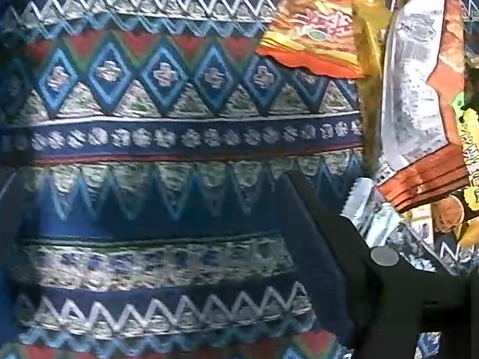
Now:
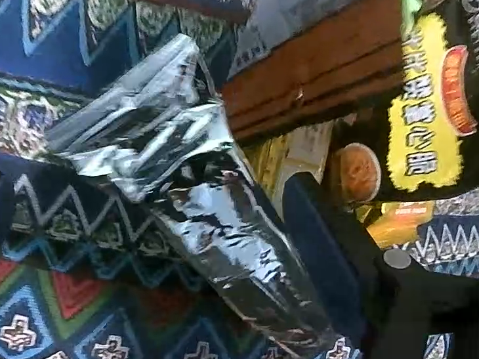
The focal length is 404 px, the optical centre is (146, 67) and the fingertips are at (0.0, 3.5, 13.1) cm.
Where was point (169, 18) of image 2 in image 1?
[319, 160]
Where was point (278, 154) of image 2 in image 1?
[407, 219]
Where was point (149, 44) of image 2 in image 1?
[313, 181]
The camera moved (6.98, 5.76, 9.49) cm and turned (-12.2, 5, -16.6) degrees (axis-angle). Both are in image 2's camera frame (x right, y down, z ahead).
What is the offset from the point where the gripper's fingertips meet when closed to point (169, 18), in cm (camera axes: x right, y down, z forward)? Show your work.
Match in image 1: (319, 160)
Lens distortion: too large to triangulate
Depth by eye: about 17.7 cm
Right of the camera = (x - centre x) * depth / focal length = (169 - 146) * 17.7 / 404 = 1.0 cm
Down from the camera = (y - centre y) * depth / focal length = (18 - 67) * 17.7 / 404 = -2.1 cm
From the fingertips = (right, down, depth) - fingertips = (1.0, -2.1, 17.7) - (0.0, 3.5, 13.1) = (1.0, -5.6, 4.6) cm
Would the fingertips close on that exact spot? no
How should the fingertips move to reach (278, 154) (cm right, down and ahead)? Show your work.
Match in image 1: (407, 219)
Lens distortion: too large to triangulate
Depth by eye: about 13.9 cm
Right of the camera: about 4.8 cm
Down from the camera: about 3.2 cm
From the fingertips = (right, down, depth) - fingertips = (4.8, 3.2, 13.9) - (0.0, 3.5, 13.1) = (4.8, -0.3, 0.8) cm
Would the fingertips close on that exact spot? maybe
